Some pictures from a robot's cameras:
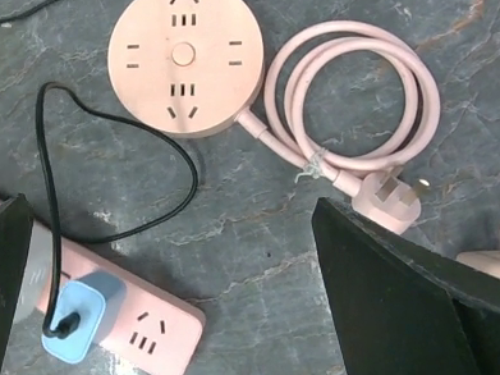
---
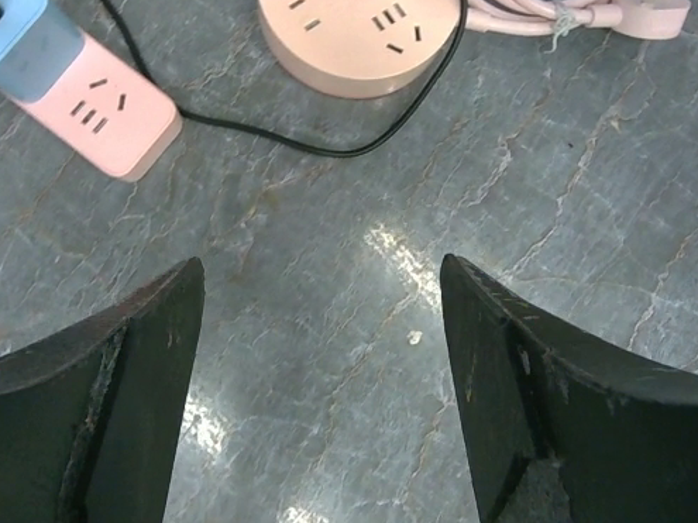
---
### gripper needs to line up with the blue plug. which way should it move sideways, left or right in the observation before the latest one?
Left.

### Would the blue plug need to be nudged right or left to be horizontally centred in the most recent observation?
Right.

